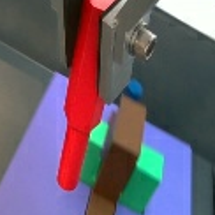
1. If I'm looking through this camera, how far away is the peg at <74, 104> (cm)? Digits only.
15.6
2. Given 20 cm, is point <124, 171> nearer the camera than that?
Nope.
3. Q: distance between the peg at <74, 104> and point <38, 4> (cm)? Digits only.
36.6
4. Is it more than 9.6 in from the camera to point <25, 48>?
Yep.
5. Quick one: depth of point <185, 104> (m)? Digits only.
0.500
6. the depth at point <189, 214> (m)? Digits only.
0.367
